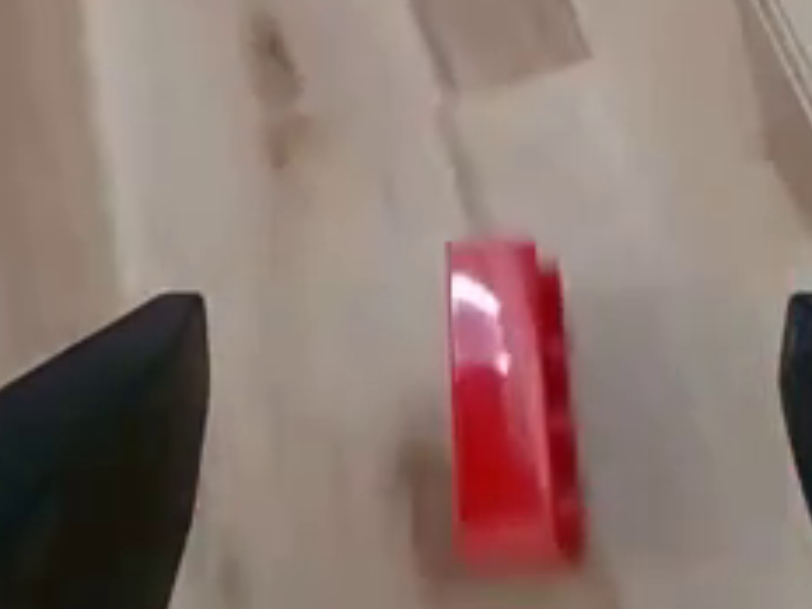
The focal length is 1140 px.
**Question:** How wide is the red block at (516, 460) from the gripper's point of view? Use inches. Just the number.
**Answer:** 0.9

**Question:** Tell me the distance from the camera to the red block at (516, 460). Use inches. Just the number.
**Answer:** 8.8

